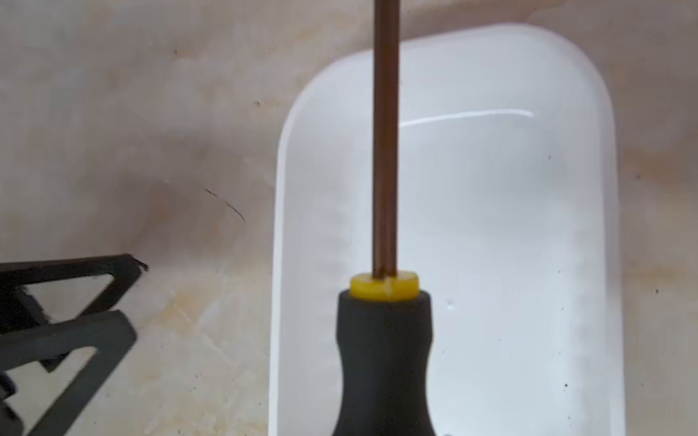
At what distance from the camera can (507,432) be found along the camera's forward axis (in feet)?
0.772

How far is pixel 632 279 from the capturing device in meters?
0.212

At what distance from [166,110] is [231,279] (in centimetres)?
16.4

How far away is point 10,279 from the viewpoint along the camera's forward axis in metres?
0.244

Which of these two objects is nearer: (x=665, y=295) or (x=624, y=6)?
(x=665, y=295)

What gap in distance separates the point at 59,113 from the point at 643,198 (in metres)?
0.533

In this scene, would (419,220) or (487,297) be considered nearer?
(487,297)

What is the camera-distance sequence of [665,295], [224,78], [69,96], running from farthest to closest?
1. [69,96]
2. [224,78]
3. [665,295]

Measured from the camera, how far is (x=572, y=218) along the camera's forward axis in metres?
0.231

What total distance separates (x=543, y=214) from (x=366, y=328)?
0.190 meters

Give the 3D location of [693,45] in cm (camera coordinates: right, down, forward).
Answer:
(17.3, -8.1, 21.0)

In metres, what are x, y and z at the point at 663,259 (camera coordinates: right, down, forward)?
(0.158, 0.020, 0.207)

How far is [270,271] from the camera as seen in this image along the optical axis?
326 millimetres

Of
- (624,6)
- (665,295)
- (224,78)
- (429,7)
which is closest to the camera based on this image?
(665,295)

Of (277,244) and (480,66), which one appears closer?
(480,66)

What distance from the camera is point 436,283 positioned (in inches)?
10.35

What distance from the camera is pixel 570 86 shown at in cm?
18.5

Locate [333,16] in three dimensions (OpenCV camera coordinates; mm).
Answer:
(-10, -138, 328)

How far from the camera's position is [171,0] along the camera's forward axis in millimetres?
423

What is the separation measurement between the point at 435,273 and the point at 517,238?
5.2 centimetres

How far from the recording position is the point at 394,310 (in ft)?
0.272

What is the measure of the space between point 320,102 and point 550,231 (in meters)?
0.145

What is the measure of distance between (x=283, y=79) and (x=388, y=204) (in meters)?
0.277
